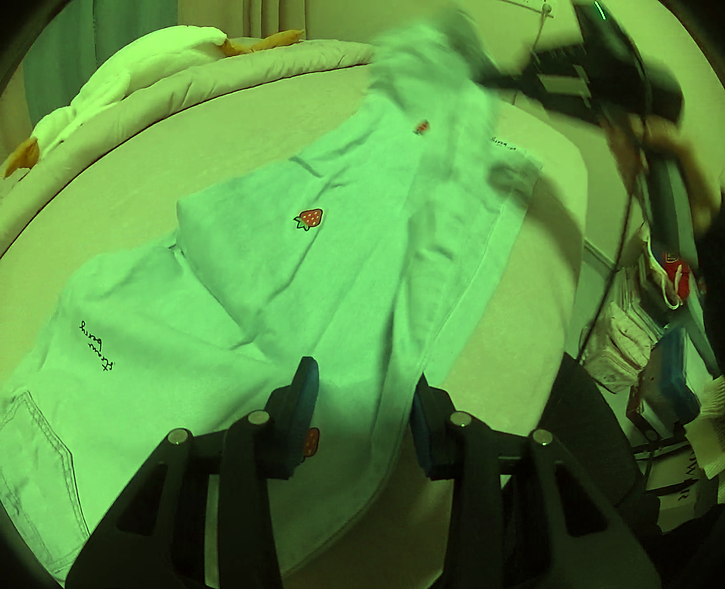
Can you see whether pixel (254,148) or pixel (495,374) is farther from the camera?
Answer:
pixel (254,148)
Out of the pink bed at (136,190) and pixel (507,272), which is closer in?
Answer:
pixel (507,272)
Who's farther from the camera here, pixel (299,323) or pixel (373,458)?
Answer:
pixel (299,323)
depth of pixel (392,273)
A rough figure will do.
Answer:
16 cm
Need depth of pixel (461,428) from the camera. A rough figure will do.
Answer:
7 cm
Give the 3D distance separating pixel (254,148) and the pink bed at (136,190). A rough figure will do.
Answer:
15 cm
